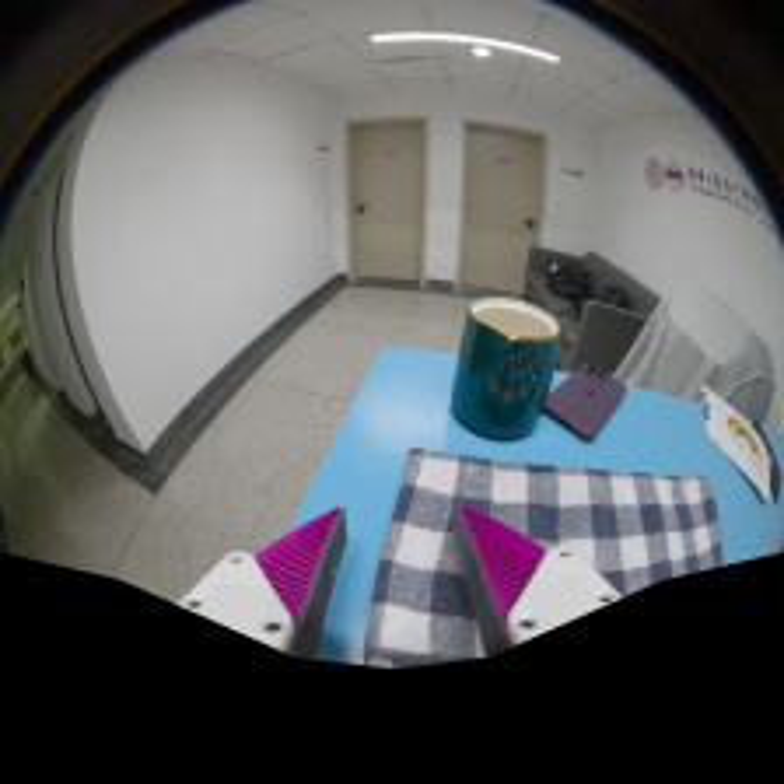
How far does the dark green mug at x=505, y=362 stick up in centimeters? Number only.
11.9
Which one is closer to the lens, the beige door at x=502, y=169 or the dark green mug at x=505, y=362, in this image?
dark green mug
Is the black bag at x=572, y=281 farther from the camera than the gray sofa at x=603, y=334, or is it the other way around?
black bag
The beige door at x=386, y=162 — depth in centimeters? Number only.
283.1
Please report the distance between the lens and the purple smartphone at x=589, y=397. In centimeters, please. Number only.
34.8
